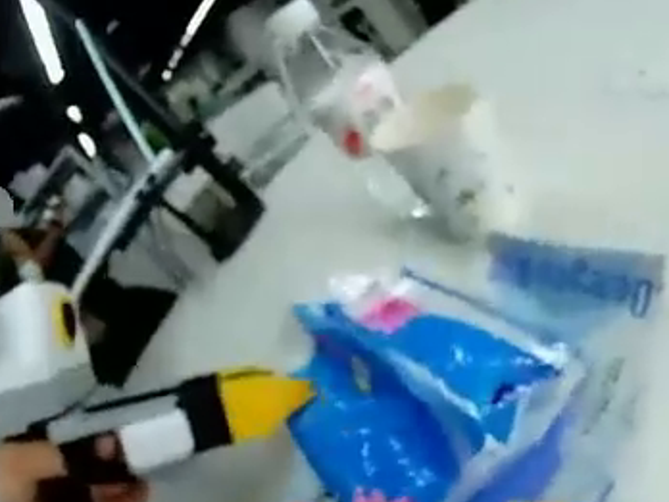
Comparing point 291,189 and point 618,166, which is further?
point 291,189

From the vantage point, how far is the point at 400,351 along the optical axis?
157 millimetres

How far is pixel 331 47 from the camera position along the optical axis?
0.765ft

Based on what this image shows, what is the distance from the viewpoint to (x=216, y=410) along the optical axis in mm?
174

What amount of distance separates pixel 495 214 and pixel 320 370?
0.436ft

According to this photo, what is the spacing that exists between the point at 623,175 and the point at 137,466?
302 millimetres

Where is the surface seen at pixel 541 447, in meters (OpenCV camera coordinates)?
(0.073, 0.069, 0.120)

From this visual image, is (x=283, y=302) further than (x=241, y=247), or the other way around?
(x=241, y=247)

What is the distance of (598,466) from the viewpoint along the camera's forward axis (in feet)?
0.346

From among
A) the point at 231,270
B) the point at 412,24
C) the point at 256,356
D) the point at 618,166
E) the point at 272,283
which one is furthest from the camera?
the point at 412,24

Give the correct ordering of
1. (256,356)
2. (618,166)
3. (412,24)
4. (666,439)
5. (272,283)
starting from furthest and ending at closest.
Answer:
(412,24)
(272,283)
(256,356)
(618,166)
(666,439)

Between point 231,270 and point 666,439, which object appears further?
point 231,270

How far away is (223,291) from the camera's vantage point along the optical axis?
1.504ft

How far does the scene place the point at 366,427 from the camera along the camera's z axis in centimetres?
15.8

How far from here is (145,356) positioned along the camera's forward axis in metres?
0.530

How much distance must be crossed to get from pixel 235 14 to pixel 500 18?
14.681 ft

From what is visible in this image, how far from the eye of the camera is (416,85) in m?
0.513

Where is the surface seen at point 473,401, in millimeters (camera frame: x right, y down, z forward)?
(45, 49, 121)

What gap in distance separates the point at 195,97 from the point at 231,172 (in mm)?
4579

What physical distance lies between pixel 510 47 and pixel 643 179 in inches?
12.99

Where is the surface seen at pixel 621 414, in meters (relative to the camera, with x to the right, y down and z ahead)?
(0.109, 0.060, 0.119)

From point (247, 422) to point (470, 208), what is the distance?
6.43 inches

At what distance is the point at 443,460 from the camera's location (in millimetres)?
124
